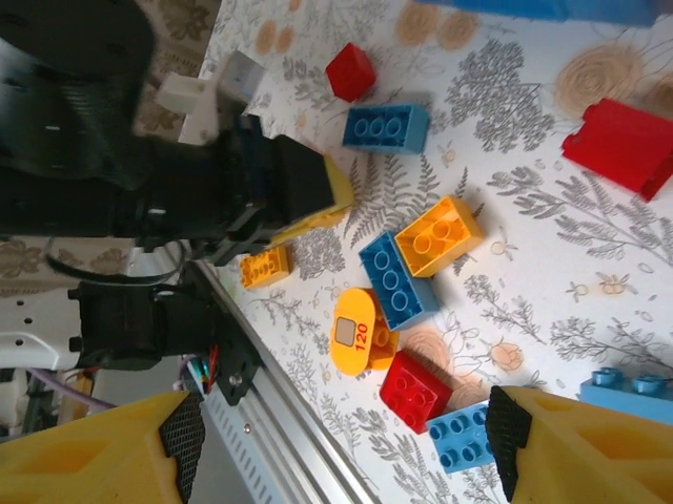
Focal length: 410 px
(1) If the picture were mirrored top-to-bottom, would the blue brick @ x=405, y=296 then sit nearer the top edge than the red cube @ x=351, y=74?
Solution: yes
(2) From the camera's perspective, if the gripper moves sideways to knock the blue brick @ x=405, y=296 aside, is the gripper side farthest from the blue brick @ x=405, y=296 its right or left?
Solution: left
